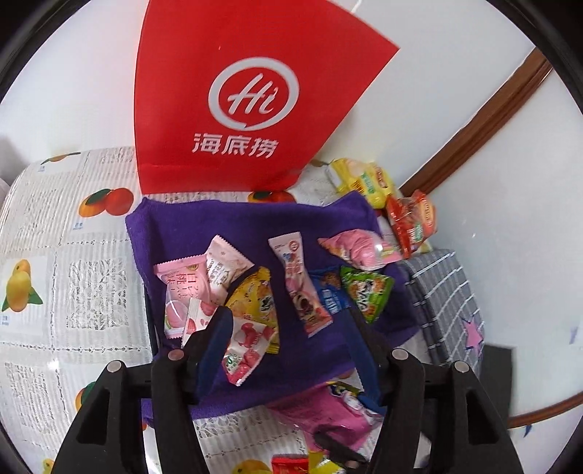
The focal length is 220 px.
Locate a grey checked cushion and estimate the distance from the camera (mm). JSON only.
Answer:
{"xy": [445, 292], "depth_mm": 386}

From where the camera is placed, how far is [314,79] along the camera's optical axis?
16.5cm

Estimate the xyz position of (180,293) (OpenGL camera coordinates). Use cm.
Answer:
(-9.6, -3.5, -18.2)

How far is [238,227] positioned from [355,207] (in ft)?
0.644

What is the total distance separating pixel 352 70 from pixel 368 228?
0.245 metres

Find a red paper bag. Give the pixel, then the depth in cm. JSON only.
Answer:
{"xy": [237, 91], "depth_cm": 16.0}

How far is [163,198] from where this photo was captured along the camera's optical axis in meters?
0.257

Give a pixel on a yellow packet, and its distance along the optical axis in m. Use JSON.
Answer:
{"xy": [255, 295], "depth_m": 0.189}

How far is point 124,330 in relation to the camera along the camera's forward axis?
6.59 inches

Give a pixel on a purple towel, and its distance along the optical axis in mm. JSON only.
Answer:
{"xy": [204, 226], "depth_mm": 240}

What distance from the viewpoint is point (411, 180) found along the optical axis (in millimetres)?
605

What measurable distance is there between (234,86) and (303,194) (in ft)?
0.770

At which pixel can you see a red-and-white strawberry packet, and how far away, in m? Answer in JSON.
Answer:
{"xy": [244, 346], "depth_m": 0.183}

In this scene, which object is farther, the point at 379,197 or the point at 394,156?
the point at 394,156

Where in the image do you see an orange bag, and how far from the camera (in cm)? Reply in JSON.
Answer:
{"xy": [412, 222], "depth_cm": 39.3}

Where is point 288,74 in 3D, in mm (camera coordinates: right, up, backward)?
(0, 161, -154)

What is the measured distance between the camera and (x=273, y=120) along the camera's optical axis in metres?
0.203

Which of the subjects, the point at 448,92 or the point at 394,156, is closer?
the point at 448,92

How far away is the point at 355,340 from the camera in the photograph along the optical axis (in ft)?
0.295

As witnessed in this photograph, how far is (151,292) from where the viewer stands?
6.74 inches

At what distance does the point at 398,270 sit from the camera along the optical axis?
29.8 cm

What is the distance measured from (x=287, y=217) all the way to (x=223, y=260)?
108mm

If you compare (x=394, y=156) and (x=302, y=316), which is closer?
(x=302, y=316)
